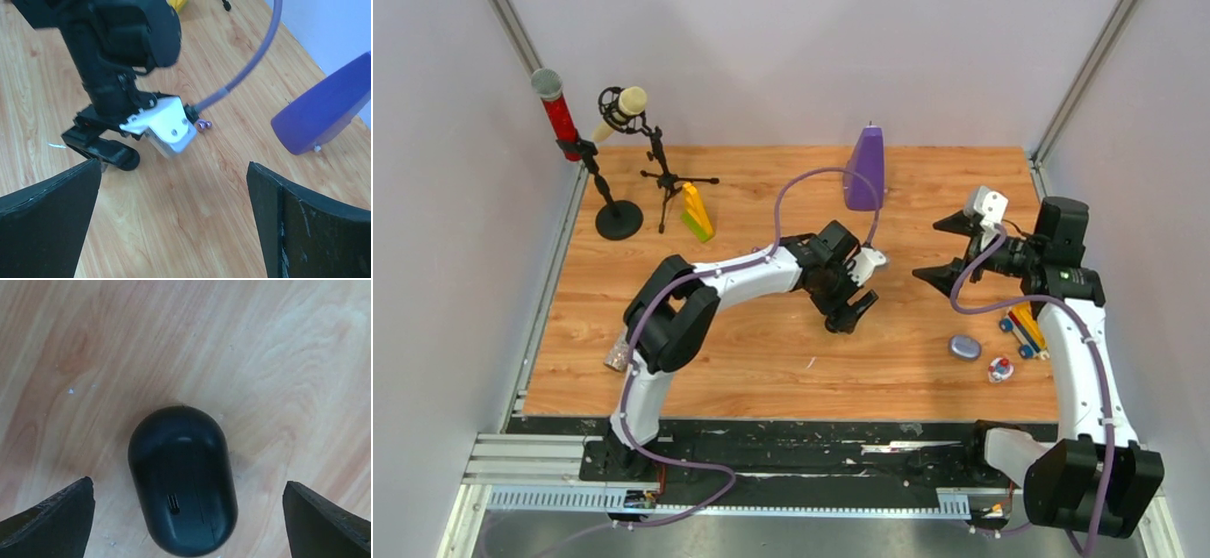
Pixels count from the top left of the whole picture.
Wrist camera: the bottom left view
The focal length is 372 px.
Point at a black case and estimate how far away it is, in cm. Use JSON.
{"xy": [182, 480], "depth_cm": 14.2}
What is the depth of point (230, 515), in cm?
15.3
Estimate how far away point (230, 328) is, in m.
0.147
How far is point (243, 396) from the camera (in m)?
0.158
